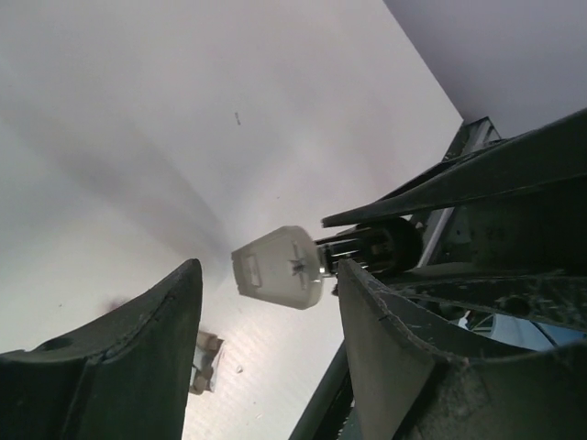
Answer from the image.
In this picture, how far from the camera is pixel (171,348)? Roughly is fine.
10 centimetres
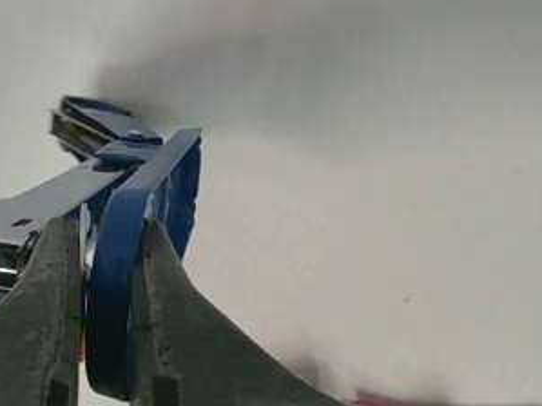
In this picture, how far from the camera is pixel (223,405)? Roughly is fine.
7 centimetres
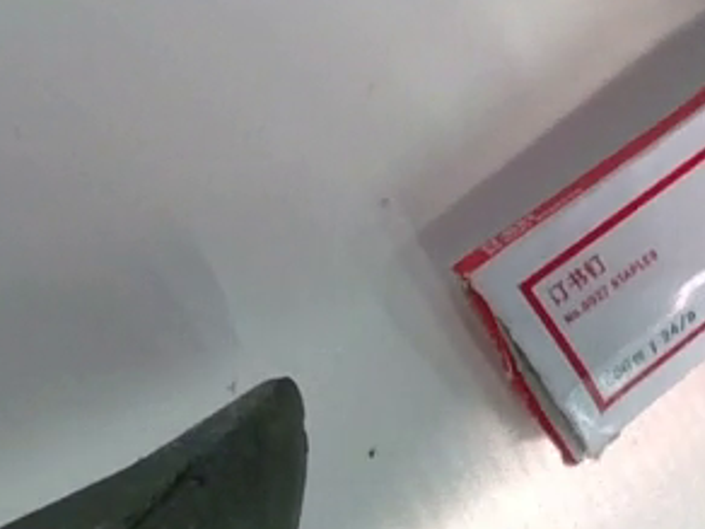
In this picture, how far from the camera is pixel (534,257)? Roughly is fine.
16 centimetres
